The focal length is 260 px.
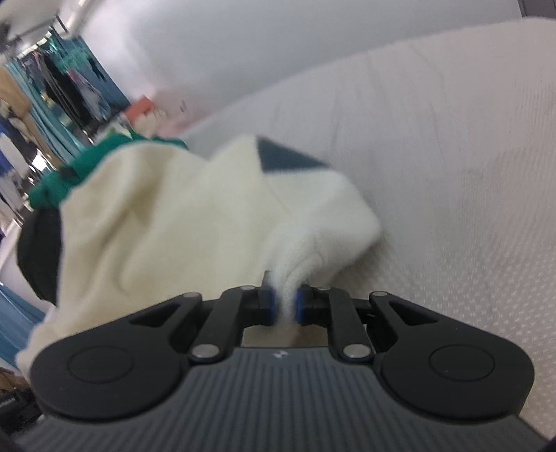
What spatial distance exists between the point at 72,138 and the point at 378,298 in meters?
2.069

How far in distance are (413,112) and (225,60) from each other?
1.603m

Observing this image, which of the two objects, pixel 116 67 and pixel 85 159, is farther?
pixel 116 67

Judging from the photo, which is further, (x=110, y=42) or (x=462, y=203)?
(x=110, y=42)

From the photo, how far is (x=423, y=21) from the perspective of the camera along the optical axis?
0.916 m

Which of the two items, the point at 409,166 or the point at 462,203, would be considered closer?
the point at 462,203

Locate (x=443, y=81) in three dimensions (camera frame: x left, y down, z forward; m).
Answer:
(-0.222, -0.191, 0.273)

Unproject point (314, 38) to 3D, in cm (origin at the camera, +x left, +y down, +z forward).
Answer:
(-16.8, -102.8, 120.8)

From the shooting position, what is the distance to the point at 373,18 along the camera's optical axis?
1010mm

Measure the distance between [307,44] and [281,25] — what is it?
0.191m

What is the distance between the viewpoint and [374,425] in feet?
0.114

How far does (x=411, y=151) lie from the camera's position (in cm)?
22.8

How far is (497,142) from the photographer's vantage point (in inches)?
6.68

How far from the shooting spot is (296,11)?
3.621 ft

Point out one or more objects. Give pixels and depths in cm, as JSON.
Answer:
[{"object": "mattress", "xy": [451, 208], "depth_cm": 16.4}]

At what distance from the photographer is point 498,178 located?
0.151m

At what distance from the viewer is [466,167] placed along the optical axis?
17.7cm

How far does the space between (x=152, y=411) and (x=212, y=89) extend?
6.415 ft
